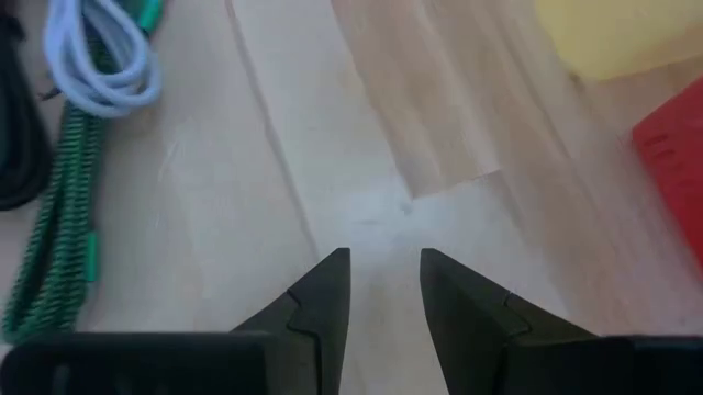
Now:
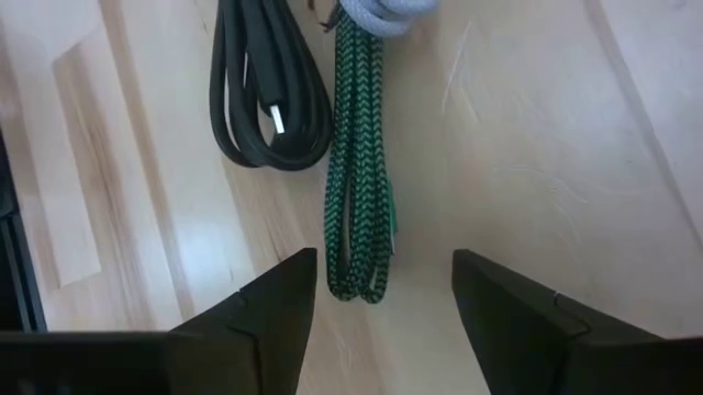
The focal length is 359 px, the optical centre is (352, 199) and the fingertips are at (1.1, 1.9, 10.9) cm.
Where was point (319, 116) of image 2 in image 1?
[33, 166]
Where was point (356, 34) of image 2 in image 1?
[80, 113]
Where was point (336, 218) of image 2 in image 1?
[34, 258]
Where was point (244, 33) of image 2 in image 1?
out of view
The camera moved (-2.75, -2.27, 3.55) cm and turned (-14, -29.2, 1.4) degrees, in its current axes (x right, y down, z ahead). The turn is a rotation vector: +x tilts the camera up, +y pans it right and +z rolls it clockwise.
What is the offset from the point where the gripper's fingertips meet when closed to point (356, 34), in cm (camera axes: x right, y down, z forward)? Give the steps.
Match in image 1: (80, 113)
Lens distortion: small
With the camera's turn undone = (80, 113) rotated by (14, 29.2, -1.4) degrees = (289, 45)
Parallax in x = 289 − 356 = -67 px
Pixels from centre = 289 − 352 = -63 px
Depth = (focal length × move right − pixels from centre × move ahead) ÷ parallax = (359 × (-2.75) − (-63) × 3.55) ÷ (-67) = (-987.25 − (-223.65)) ÷ (-67) = -763.6 ÷ (-67) = 11.4 cm
Right of the camera = (x − centre x) × depth ÷ focal length = (356 − 352) × 11.4 ÷ 359 = 0.1 cm
Down from the camera = (y − centre y) × depth ÷ focal length = (34 − 199) × 11.4 ÷ 359 = -5.2 cm
Offset = (right, down, depth) − fingertips = (0.1, -5.2, 11.4) − (1.1, 1.9, 10.9) = (-1.0, -7.1, 0.5) cm
Between the fingers? no
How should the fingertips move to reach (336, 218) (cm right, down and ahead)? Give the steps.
Match in image 1: (34, 258)
Lens distortion: small
With the camera's turn undone = (34, 258) rotated by (14, 29.2, -1.4) degrees = (275, 169)
Parallax in x = 275 − 336 = -61 px
Pixels from centre = 275 − 352 = -77 px
Depth = (focal length × move right − pixels from centre × move ahead) ÷ parallax = (359 × (-2.75) − (-77) × 3.55) ÷ (-61) = (-987.25 − (-273.35)) ÷ (-61) = -713.9 ÷ (-61) = 11.7 cm
Right of the camera = (x − centre x) × depth ÷ focal length = (336 − 352) × 11.7 ÷ 359 = -0.5 cm
Down from the camera = (y − centre y) × depth ÷ focal length = (218 − 199) × 11.7 ÷ 359 = 0.6 cm
Offset = (right, down, depth) − fingertips = (-0.5, 0.6, 11.7) − (1.1, 1.9, 10.9) = (-1.6, -1.3, 0.8) cm
Between the fingers? maybe
